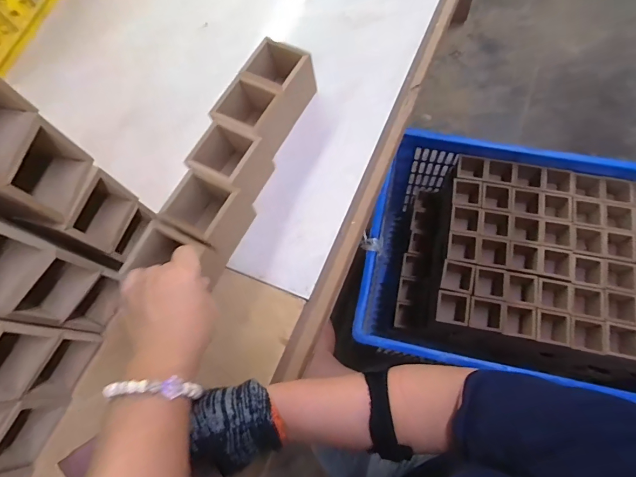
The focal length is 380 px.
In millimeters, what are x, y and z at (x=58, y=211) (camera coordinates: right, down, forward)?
(-203, -21, 316)

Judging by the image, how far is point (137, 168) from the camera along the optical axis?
448 mm

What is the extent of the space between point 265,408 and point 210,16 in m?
0.53

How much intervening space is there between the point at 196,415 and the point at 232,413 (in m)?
0.03

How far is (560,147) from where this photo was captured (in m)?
1.24

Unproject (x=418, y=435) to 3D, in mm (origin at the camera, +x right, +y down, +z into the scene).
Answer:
(88, 171, 318)

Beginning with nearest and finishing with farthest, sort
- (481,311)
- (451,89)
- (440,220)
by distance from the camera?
(481,311) < (440,220) < (451,89)

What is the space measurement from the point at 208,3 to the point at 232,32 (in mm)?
71

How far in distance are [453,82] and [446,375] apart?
117.5cm

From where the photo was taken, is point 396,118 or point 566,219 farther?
point 566,219

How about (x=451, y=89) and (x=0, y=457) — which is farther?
(x=451, y=89)

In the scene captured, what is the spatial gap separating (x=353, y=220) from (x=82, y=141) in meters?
0.33

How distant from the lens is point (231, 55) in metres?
0.52

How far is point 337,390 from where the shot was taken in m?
0.34

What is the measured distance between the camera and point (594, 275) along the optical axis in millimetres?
696

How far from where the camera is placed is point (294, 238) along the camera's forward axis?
425mm

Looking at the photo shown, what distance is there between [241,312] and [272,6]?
431 mm

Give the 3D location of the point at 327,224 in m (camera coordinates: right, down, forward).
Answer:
(0.011, -0.016, 0.423)

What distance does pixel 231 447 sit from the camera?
1.020ft

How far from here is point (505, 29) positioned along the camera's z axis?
1261 millimetres

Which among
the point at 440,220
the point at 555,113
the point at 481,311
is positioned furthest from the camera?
the point at 555,113

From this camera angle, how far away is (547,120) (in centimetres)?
116.0

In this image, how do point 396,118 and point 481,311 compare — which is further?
point 481,311
